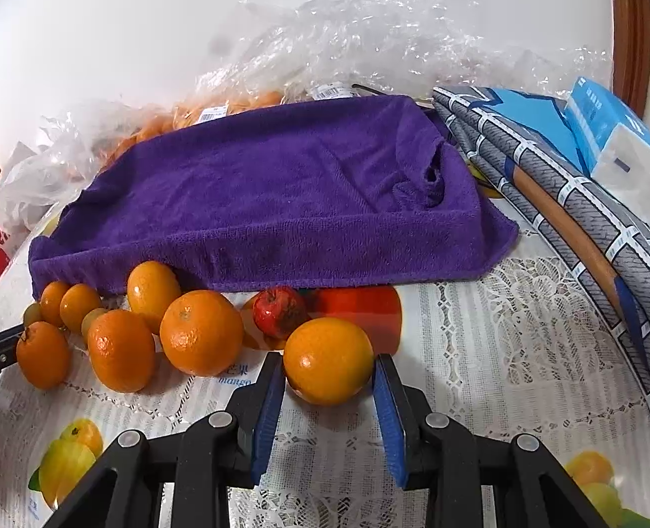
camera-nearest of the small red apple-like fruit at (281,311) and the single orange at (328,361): the single orange
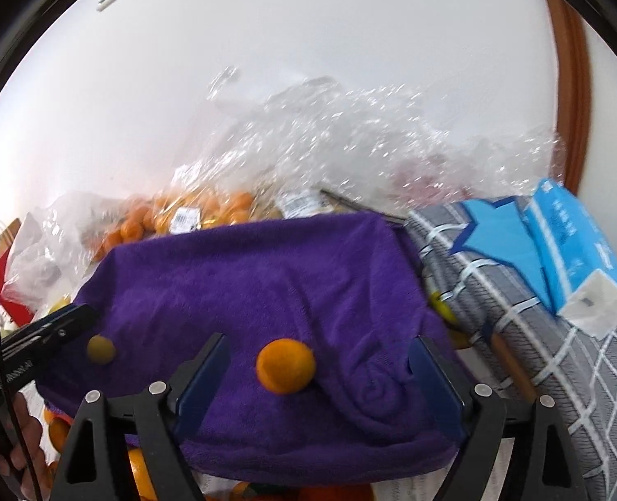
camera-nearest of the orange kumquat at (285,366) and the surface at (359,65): the orange kumquat at (285,366)
